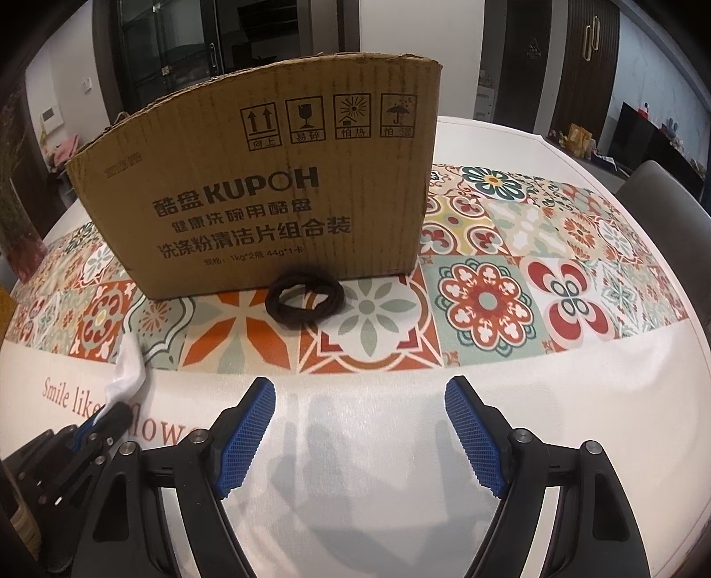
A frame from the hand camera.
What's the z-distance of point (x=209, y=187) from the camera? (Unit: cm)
about 12.4cm

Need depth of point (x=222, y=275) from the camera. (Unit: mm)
about 183mm

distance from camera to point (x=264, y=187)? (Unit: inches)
about 5.2in

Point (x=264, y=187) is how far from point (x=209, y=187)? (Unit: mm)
about 32mm

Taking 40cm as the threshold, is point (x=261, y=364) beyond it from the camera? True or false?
false

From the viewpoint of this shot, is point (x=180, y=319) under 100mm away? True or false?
false

